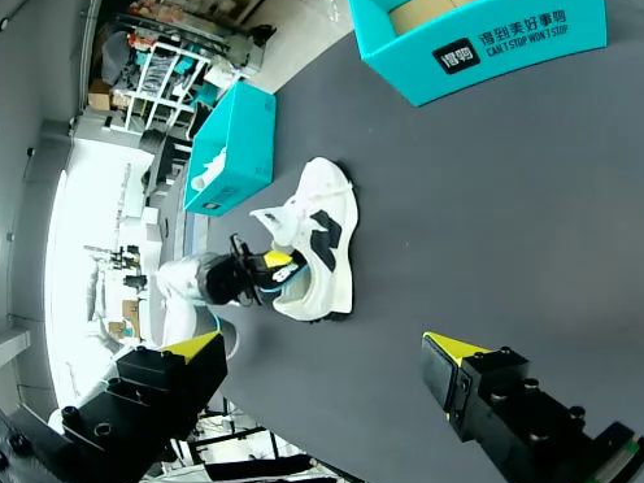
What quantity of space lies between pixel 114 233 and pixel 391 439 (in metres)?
4.375

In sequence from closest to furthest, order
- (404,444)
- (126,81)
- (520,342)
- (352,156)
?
(520,342) < (404,444) < (352,156) < (126,81)

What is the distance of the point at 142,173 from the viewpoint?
12.911 ft

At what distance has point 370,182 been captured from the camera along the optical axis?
449 mm

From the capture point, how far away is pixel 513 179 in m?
0.275

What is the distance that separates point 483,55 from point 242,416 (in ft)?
7.732

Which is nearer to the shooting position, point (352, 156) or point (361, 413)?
point (361, 413)

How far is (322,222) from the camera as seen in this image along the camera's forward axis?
44.1 centimetres

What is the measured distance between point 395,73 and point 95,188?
4840mm

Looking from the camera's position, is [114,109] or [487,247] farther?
[114,109]

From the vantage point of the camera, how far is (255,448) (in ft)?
6.763

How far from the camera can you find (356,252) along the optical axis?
45.6 centimetres

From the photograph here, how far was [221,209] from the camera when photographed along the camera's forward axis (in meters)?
0.865

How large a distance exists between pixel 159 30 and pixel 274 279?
3.465 meters

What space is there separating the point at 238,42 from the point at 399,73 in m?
3.523

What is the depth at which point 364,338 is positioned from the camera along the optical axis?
0.423 meters

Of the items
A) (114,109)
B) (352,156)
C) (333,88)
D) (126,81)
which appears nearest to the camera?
(352,156)

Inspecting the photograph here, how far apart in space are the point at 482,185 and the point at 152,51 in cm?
373.4

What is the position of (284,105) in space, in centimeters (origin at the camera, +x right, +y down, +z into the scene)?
(-10.5, -38.2, 69.7)

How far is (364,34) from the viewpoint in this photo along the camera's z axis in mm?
313

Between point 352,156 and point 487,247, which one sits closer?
point 487,247

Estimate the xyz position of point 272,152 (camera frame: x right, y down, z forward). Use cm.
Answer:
(-13.5, -24.0, 70.1)

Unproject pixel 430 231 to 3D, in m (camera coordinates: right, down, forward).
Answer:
(0.152, -0.013, 0.361)
